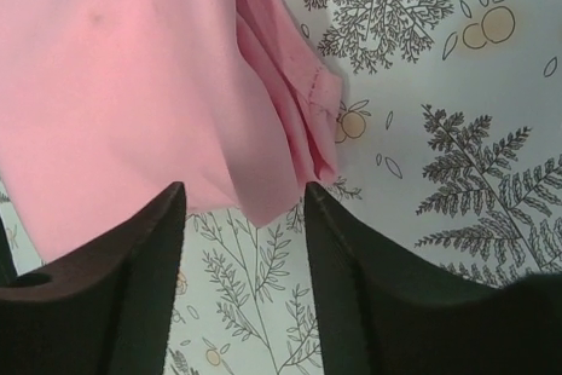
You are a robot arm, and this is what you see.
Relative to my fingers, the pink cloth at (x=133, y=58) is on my left.
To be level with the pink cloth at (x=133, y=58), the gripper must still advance 2.8 inches.
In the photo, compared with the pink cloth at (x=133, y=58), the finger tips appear lower.
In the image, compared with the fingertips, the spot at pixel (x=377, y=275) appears lower.
